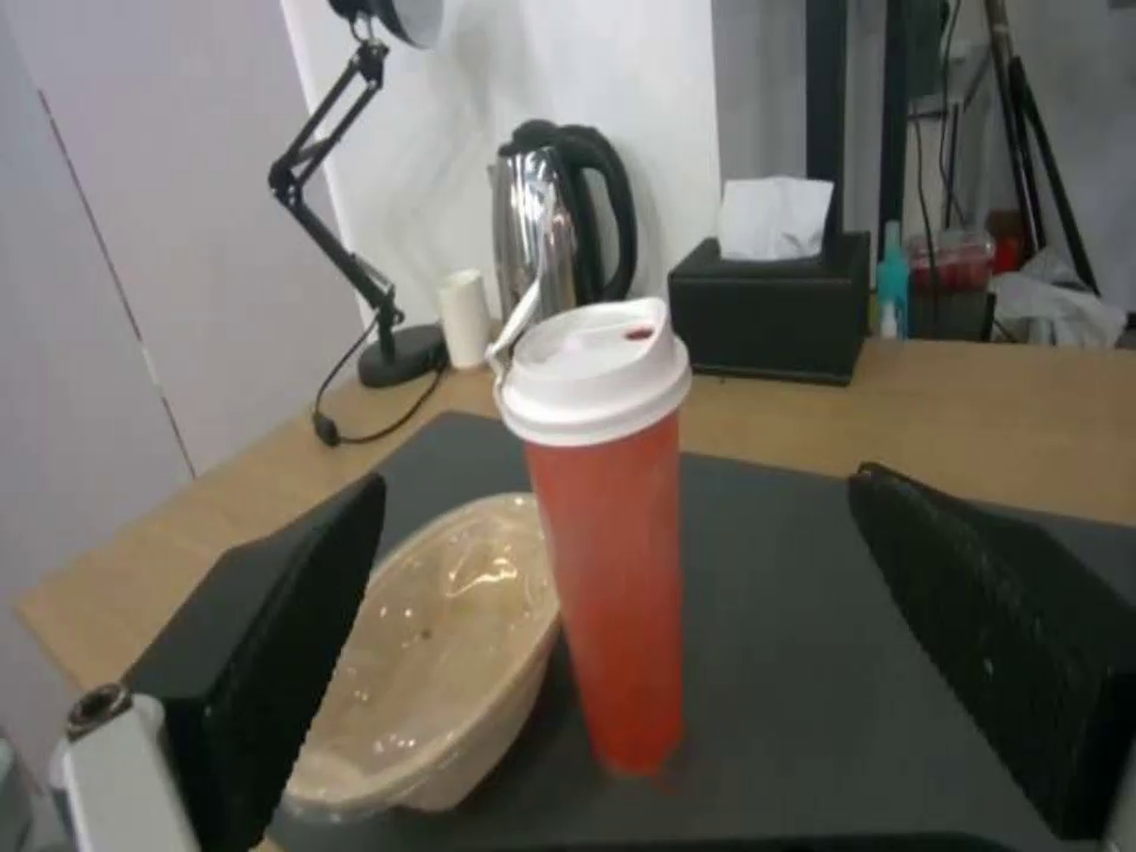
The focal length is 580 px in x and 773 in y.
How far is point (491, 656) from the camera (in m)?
0.38
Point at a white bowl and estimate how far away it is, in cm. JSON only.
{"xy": [439, 672], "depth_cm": 38.7}
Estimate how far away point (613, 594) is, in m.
0.27
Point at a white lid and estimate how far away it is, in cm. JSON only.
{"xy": [601, 370], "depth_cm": 24.2}
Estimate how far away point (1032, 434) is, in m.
0.49
